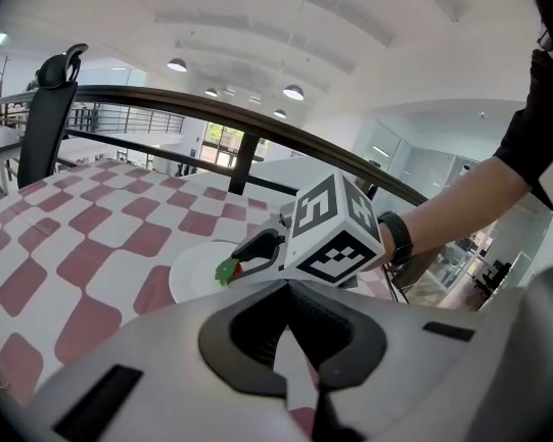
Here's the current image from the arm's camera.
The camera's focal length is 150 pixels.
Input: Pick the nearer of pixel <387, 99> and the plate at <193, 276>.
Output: the plate at <193, 276>
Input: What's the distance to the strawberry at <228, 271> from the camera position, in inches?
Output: 7.5 inches
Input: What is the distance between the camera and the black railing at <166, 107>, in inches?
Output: 15.9 inches
